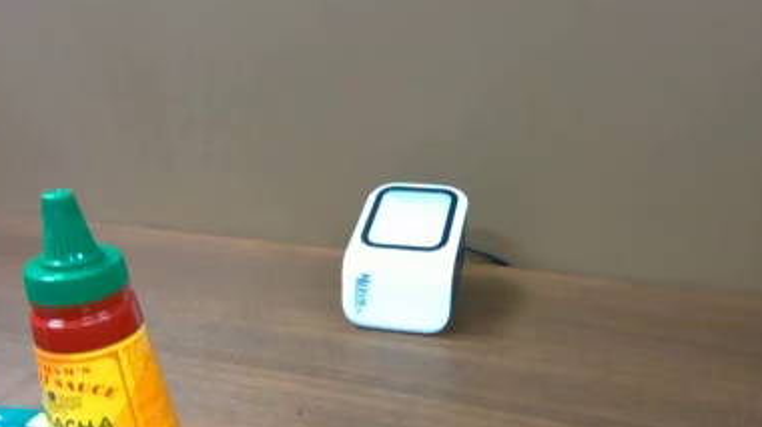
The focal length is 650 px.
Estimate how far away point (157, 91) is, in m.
0.679
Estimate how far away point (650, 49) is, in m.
0.530
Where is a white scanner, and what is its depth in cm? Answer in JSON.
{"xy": [404, 259], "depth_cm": 51.3}
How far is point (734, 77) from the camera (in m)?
0.521
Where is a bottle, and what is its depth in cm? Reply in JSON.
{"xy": [109, 405], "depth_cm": 28.2}
